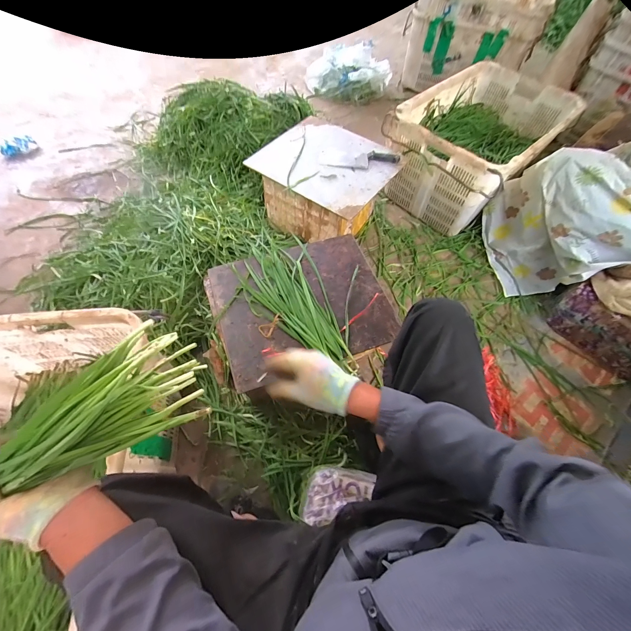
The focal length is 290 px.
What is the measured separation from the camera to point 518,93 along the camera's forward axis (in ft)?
3.785

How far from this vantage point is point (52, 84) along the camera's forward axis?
188.8 cm

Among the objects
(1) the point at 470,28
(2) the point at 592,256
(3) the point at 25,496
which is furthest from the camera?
(1) the point at 470,28

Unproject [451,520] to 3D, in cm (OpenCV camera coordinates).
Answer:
(20.3, 30.4, 42.5)

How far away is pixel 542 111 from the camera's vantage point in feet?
3.558

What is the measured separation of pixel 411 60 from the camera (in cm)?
159.5

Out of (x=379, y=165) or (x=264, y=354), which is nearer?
(x=264, y=354)

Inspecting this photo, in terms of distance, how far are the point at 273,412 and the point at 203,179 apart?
3.560 ft

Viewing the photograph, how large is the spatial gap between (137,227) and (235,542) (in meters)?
1.114

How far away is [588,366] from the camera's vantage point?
0.992 meters

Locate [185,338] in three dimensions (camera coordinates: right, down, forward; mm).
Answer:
(-428, 76, 945)

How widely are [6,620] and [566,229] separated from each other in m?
1.592

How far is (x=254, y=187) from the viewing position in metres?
1.291

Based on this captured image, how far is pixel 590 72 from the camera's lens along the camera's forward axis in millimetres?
1138

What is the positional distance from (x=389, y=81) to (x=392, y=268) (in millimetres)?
1320

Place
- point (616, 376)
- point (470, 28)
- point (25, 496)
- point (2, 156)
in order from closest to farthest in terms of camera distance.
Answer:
1. point (25, 496)
2. point (616, 376)
3. point (470, 28)
4. point (2, 156)

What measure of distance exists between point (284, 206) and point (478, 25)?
1308 mm

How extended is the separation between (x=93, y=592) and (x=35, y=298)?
1171 millimetres

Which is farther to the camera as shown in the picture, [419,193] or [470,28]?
[470,28]

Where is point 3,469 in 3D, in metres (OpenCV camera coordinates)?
(-0.358, 0.177, 0.328)

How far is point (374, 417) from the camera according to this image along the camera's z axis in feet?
1.279

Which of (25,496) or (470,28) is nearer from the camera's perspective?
(25,496)

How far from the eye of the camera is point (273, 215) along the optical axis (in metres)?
1.157
